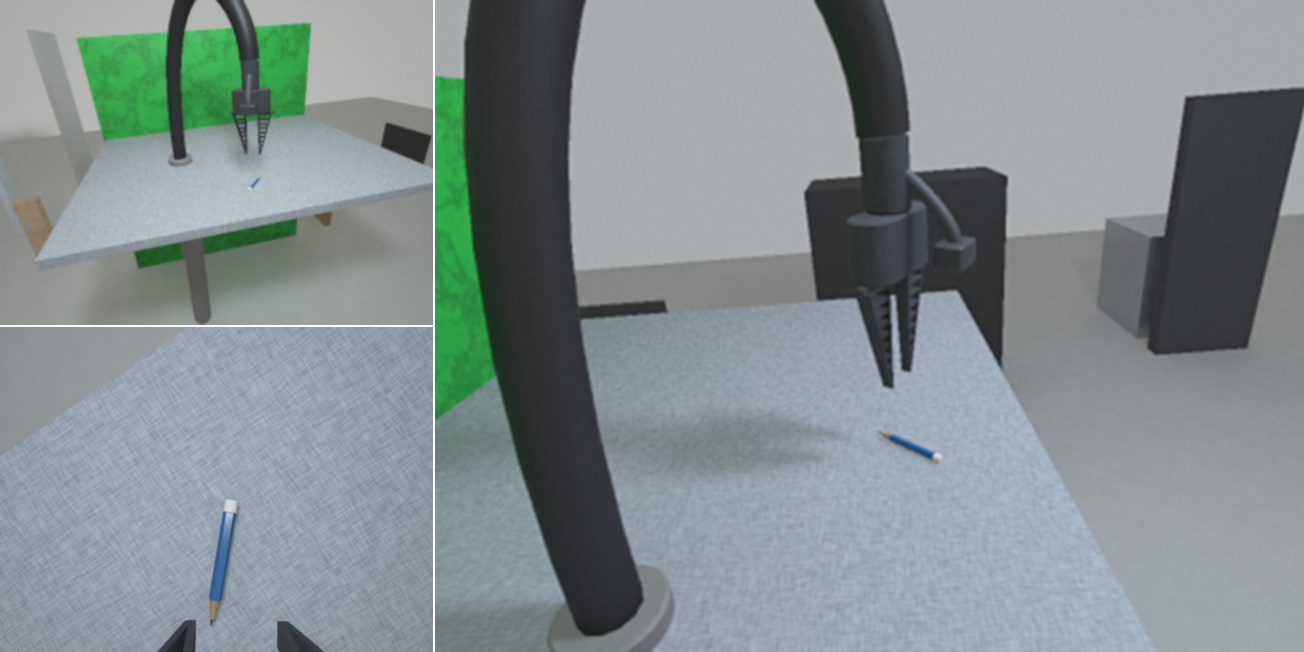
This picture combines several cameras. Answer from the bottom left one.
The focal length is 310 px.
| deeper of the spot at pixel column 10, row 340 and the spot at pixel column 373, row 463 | the spot at pixel column 10, row 340 |
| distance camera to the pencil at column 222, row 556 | 22.0 centimeters |
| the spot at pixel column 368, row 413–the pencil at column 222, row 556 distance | 14.6 centimeters |
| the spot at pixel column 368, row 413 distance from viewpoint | 22.3 centimeters |
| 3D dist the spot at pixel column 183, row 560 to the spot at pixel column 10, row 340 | 126.3 centimeters |
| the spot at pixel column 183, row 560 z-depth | 22.9 centimeters |
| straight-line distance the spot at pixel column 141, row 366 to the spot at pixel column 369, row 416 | 16.7 centimeters |
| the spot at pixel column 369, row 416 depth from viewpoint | 22.3 centimeters |
